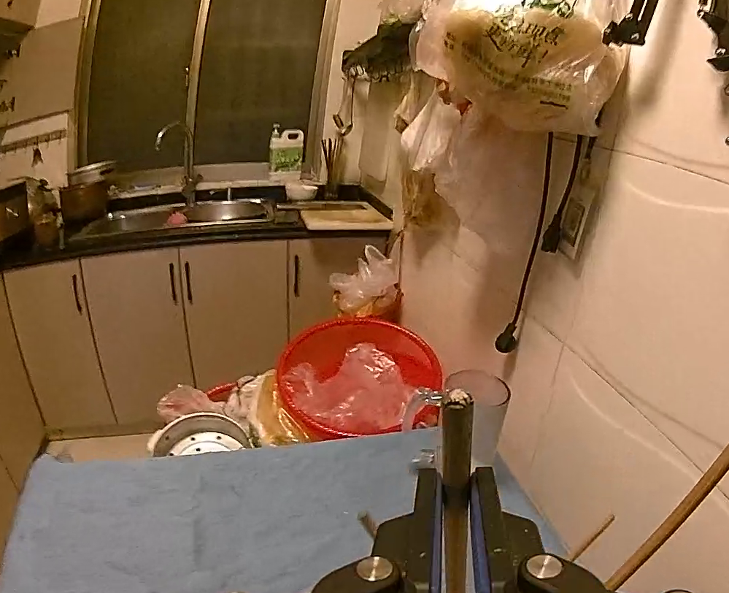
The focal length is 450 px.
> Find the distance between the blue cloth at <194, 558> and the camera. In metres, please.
Around 0.414 m
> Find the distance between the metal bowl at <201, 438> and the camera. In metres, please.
Around 0.905 m
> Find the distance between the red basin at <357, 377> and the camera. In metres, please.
Around 0.836 m
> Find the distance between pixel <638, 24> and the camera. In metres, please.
Around 0.378 m
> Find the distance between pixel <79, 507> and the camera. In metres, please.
Around 0.451 m
